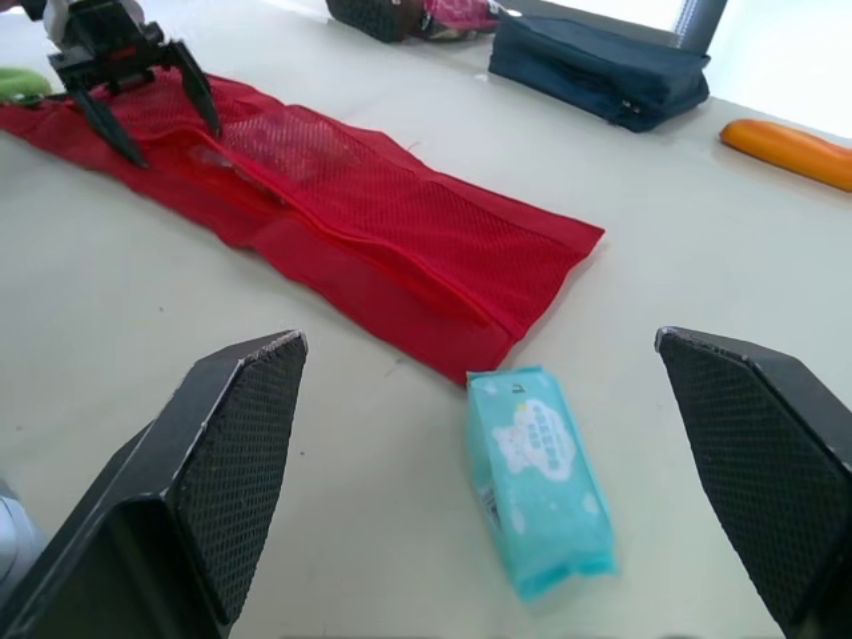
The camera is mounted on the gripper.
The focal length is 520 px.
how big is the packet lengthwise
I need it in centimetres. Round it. 9 cm
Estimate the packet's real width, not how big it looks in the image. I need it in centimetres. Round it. 5 cm
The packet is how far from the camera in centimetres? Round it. 20 cm
